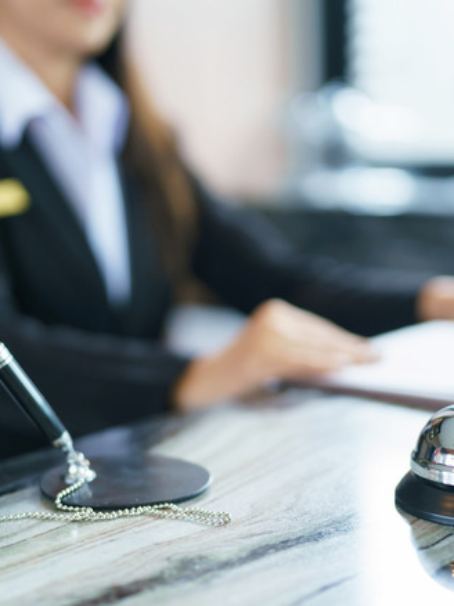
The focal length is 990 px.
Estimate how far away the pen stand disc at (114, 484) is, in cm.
65.3
